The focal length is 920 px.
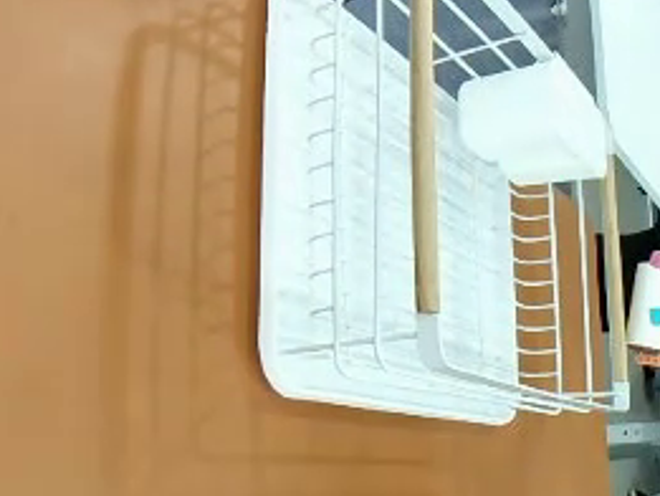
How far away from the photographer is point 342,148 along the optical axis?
0.736 m

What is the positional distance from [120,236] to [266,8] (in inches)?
9.55

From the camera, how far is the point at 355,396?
0.690 m

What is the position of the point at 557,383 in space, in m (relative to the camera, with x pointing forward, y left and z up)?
(1.060, -0.270, -0.160)

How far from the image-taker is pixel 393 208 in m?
0.795

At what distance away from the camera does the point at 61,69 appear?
49.2 cm

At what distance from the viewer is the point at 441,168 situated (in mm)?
887

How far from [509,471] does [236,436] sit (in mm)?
446

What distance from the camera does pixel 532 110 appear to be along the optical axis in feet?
2.770

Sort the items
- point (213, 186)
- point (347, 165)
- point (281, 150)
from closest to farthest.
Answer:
point (213, 186) < point (281, 150) < point (347, 165)

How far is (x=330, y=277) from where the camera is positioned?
692 mm

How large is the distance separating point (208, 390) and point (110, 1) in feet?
0.796

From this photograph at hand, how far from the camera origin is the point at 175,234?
0.556 metres

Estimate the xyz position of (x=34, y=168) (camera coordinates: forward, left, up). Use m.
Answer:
(0.468, 0.156, 0.044)

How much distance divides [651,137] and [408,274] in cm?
90.4

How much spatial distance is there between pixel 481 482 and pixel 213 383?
15.76 inches

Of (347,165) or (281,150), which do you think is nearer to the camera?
(281,150)

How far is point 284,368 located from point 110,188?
18.3 cm

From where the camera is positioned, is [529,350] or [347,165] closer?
[347,165]

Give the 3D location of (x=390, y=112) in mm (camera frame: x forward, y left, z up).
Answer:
(820, -52, 122)

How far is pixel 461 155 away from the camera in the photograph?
36.81 inches

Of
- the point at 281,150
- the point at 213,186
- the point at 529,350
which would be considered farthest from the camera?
the point at 529,350
